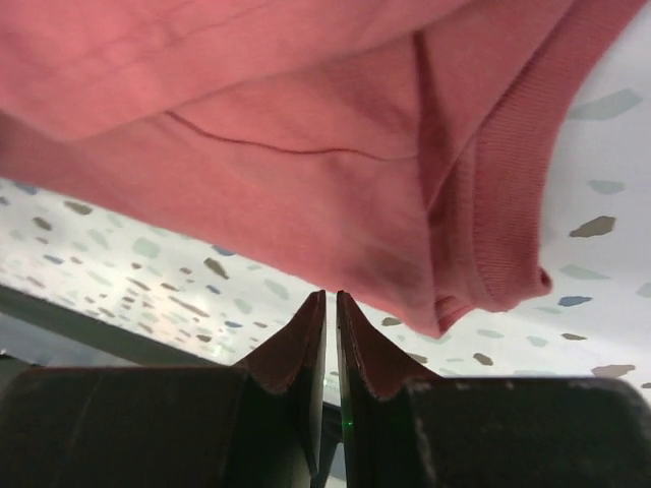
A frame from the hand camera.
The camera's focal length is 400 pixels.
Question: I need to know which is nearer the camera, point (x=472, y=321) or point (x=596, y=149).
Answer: That would be point (x=596, y=149).

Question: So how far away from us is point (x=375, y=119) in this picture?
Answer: Depth: 4.0 inches.

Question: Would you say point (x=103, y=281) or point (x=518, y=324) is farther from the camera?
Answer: Point (x=103, y=281), I'd say.

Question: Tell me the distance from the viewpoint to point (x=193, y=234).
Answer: About 7.0 inches.

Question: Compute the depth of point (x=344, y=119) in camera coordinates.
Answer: Point (x=344, y=119) sits about 4.1 inches away.

